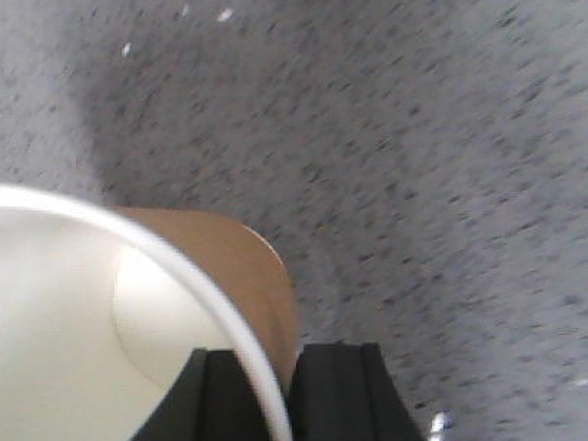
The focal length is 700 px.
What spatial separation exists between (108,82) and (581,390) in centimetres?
20.6

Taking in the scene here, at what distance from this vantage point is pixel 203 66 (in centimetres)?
27.1

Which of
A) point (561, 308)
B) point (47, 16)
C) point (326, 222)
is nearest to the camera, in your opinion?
point (561, 308)

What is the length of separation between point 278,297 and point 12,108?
0.165 m

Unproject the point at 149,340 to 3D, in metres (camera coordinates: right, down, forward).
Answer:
(-0.041, 0.034, 0.199)

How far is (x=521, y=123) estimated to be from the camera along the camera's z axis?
0.235 metres

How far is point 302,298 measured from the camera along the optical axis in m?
0.252

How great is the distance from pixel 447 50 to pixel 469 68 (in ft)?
0.033

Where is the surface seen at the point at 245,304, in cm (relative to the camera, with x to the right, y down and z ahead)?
(-0.8, 1.4, 11.8)

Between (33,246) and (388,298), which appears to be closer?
(33,246)

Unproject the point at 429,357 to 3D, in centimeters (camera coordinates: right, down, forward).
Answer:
(4.6, 4.7, 24.1)

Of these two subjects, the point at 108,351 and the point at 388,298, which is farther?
the point at 388,298

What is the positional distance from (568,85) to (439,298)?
8.1 centimetres

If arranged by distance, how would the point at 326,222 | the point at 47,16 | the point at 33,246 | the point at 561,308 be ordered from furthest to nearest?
1. the point at 47,16
2. the point at 326,222
3. the point at 561,308
4. the point at 33,246

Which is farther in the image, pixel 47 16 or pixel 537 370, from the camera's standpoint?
pixel 47 16

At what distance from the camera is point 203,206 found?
26.8cm

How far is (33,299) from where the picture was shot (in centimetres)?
15.7

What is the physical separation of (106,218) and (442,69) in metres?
0.180

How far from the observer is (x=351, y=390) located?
0.097 m

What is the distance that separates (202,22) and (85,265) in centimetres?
13.5

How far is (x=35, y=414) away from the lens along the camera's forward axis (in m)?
0.165

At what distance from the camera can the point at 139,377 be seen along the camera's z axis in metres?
0.196

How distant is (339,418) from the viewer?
9.1cm
